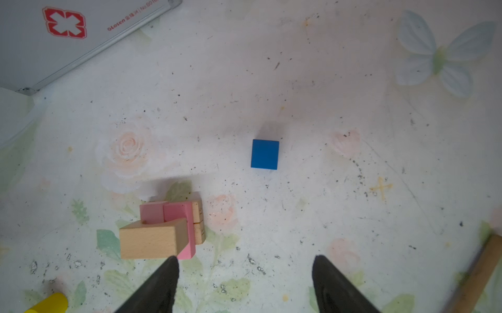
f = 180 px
[request] For someone facing the camera, would it be right to tell them the small blue block at (264, 154) is on their left compared to the tan brick at (149, 241)?
[reply] yes
[request] When the tan brick at (149, 241) is spotted before the small blue block at (264, 154) during a straight side-to-side glance across the photo, toward which side, left or right, is the glance moving?
[reply] right
